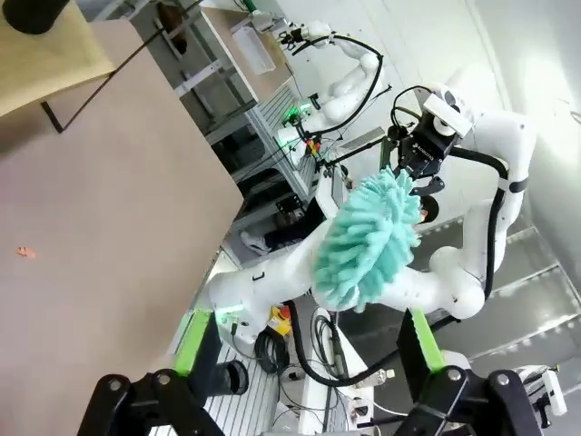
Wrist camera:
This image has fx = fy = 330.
From this vantage point, how far off is point column 404, row 39? Reply in plain English.
The estimated depth of point column 404, row 39 from the camera is 266.6 cm.
between the shelf located at column 45, row 54 and point column 550, row 311 which is further from camera
Reply in plain English.
Between the shelf located at column 45, row 54 and point column 550, row 311, the one lying at greater depth is point column 550, row 311.
Under 60 cm from the camera, point column 100, row 341? Write 1 for yes and 0 for no.
1
which one is more distant point column 424, row 53 or point column 35, row 326
Reply in plain English.
Between point column 424, row 53 and point column 35, row 326, the more distant from the lens is point column 424, row 53.
what is distance of point column 572, row 172 to the camera
Reply in plain English.
Point column 572, row 172 lies at roughly 156.2 cm from the camera.
From the camera's point of view, is point column 94, row 87 more than 100 cm away? Write 1 for yes and 0 for no.
0
